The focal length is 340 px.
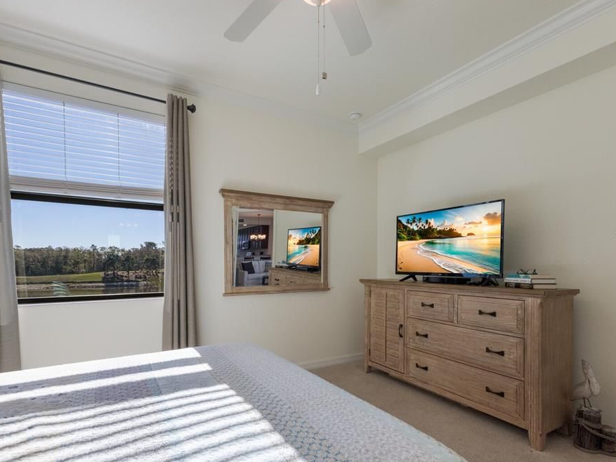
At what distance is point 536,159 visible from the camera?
2758mm

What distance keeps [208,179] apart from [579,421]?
3204 millimetres

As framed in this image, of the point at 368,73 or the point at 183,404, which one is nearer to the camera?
the point at 183,404

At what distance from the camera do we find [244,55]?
2.66 metres

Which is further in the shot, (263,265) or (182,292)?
(263,265)

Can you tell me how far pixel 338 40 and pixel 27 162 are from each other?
2.40 metres

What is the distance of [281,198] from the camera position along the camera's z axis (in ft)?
11.5

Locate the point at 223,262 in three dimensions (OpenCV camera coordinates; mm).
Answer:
(-787, 291, 3175)

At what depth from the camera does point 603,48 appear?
2.17m

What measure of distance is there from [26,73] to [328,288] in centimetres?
317

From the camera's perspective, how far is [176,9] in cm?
216

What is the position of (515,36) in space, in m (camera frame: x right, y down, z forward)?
(1.44, -1.35, 2.45)

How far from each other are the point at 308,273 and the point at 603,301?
237 centimetres

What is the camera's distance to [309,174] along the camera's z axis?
3.74m

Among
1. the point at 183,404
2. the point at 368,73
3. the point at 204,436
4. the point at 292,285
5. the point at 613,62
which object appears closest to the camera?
the point at 204,436

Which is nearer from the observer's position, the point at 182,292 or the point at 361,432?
the point at 361,432

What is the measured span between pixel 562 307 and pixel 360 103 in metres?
2.42

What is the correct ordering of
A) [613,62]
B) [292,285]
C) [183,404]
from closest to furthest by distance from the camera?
[183,404]
[613,62]
[292,285]

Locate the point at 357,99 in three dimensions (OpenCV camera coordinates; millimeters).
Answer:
(482, -1285, 3394)

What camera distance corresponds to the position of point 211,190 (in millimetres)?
3134

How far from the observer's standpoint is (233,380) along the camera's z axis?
132 centimetres

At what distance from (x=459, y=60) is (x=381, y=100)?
2.70 feet

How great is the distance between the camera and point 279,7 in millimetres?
2160
